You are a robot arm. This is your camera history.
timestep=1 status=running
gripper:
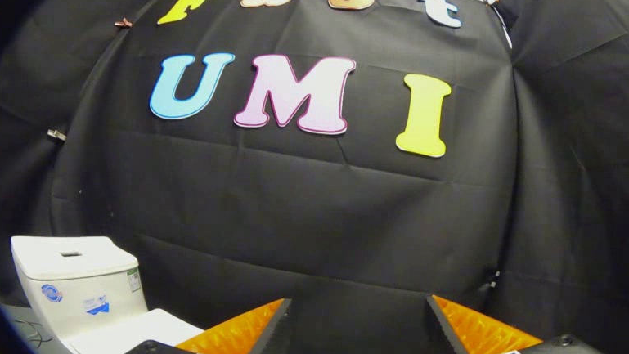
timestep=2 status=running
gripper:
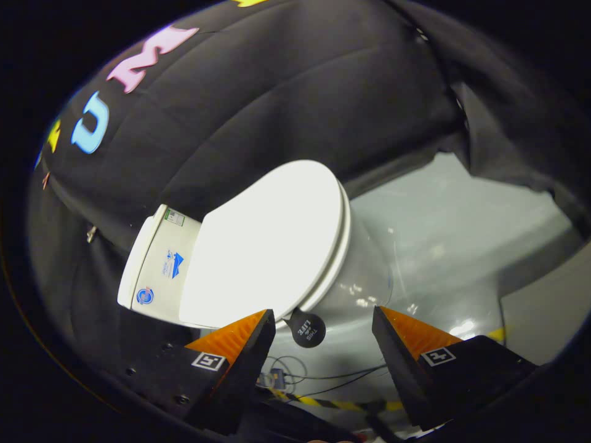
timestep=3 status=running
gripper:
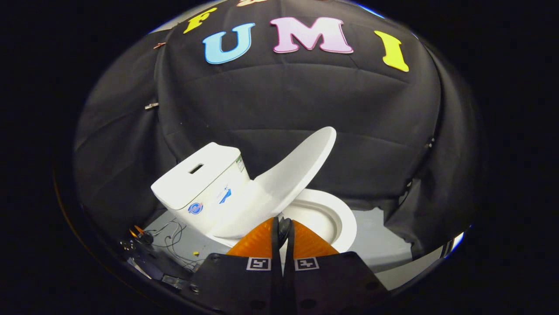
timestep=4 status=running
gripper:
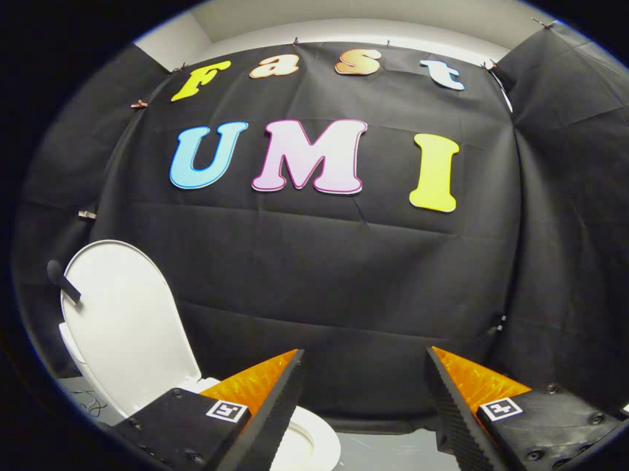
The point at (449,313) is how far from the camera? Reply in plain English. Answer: It's about 62.7 cm away.
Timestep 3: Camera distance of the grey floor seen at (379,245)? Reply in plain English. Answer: It's about 54.4 cm away.
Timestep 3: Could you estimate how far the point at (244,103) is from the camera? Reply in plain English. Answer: The depth is 65.6 cm.
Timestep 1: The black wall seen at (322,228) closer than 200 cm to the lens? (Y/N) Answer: Y
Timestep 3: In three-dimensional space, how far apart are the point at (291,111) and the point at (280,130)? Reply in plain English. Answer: My estimate is 12.6 cm.
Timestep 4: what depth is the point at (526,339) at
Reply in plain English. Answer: Roughly 46.9 cm from the viewpoint.
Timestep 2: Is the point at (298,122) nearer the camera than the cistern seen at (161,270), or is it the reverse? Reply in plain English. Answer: The cistern seen at (161,270) is in front.
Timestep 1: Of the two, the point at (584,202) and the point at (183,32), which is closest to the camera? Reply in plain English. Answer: The point at (584,202) is nearer the lens.
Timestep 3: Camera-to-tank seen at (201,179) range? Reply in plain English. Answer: Somewhere near 39.5 cm.
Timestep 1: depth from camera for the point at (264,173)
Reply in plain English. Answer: I'd estimate 77.9 cm.
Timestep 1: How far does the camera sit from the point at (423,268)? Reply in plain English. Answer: Its depth is about 68.7 cm.
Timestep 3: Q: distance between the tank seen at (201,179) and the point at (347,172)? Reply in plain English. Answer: I'd say 72.4 cm.
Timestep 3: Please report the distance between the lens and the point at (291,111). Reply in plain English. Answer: Roughly 63.0 cm.
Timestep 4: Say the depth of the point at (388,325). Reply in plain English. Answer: Its depth is about 65.7 cm.
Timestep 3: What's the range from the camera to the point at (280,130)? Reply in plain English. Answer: Maybe 70.5 cm.
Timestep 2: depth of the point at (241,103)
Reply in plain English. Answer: About 49.2 cm.
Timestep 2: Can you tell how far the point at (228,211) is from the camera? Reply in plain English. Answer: Depth: 45.7 cm.
